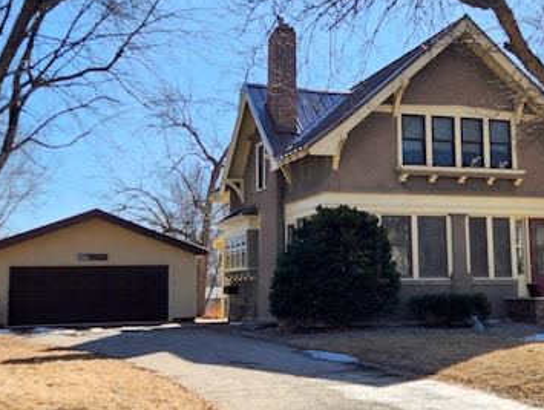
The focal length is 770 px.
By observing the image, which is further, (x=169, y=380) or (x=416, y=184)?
(x=416, y=184)

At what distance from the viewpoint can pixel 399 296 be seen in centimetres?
1901

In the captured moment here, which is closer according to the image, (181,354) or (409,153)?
(181,354)

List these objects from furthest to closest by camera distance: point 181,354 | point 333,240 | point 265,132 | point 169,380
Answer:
1. point 265,132
2. point 333,240
3. point 181,354
4. point 169,380

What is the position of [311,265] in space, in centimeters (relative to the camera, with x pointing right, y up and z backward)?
(92, -138, -1755)

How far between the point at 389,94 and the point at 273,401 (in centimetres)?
1227

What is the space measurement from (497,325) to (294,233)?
5.39 metres

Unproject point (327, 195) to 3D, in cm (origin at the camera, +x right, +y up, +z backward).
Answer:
(140, 25, -1934)

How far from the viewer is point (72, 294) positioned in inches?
1000

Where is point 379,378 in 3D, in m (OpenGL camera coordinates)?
(1.50, -2.42, -10.65)

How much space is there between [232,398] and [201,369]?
278cm

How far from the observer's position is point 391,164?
65.2 ft

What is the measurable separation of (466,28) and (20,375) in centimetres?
1419

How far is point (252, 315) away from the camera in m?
24.0

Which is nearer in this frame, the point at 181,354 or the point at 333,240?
the point at 181,354

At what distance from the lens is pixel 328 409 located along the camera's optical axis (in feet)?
27.4

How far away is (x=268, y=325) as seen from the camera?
20.5m

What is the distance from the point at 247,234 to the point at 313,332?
794 cm

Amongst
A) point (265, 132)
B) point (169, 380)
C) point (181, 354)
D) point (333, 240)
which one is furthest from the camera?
point (265, 132)

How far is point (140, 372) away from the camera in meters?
11.5

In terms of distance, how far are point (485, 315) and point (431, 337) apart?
3.81 metres

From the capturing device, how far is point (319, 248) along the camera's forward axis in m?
17.4

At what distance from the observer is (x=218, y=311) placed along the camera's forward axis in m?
40.9
